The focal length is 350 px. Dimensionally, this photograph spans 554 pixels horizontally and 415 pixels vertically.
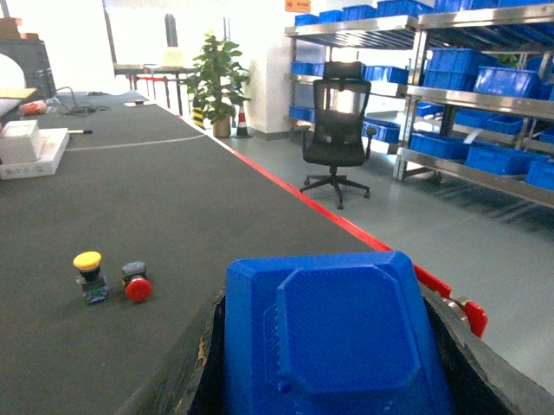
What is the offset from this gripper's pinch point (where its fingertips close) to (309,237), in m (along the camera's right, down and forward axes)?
(0.048, 0.029, 0.698)

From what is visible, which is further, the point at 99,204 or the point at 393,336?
the point at 99,204

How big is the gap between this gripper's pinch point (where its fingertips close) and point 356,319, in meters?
0.030

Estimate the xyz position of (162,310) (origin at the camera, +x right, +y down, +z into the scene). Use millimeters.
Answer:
(-193, 152, 553)

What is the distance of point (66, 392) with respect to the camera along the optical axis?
421 mm

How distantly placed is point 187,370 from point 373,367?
35 millimetres

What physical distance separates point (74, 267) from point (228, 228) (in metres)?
0.320

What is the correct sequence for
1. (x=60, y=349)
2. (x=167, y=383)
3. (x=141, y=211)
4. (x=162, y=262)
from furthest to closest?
(x=141, y=211), (x=162, y=262), (x=60, y=349), (x=167, y=383)

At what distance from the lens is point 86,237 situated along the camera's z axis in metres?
0.768

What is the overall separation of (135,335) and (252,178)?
0.703 m

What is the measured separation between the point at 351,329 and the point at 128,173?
1.219m

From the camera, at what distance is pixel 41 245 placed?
2.414 feet

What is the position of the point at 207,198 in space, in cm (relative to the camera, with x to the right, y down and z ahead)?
(-21.6, -4.6, 98.6)

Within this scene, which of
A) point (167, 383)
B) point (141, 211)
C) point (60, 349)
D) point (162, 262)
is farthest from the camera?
point (141, 211)

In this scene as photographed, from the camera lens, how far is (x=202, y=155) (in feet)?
4.492

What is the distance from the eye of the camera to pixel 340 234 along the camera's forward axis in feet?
2.656

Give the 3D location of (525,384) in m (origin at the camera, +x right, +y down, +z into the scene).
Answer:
(0.043, 0.031, 0.063)

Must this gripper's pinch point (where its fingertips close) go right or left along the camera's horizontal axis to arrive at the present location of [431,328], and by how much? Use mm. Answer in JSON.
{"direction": "right", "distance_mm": 24}

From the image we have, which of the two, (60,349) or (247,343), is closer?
(247,343)

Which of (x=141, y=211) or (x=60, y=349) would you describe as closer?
(x=60, y=349)

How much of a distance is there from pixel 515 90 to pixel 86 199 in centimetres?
269.3

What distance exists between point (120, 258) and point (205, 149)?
846mm

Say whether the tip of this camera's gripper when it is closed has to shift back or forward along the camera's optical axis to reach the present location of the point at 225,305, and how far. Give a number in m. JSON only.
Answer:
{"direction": "back", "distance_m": 0.019}

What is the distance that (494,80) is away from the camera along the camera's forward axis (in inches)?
97.23

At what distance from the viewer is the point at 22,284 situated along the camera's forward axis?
1.991 ft

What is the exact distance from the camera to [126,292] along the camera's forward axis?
0.555m

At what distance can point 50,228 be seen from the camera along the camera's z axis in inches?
31.67
